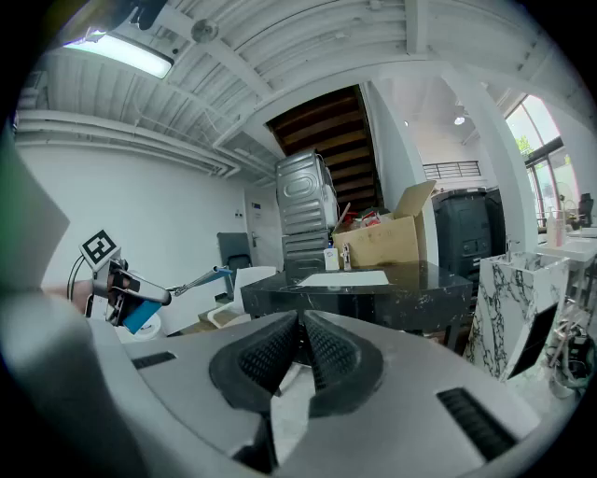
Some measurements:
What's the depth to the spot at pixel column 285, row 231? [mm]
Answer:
approximately 1512 millimetres
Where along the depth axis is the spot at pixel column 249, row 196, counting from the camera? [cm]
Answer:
approximately 325.2 centimetres
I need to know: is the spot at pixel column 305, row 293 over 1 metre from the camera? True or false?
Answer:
false
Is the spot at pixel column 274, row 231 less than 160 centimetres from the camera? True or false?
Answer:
false
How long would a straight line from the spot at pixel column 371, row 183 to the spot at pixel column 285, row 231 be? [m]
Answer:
approximately 2.011 metres
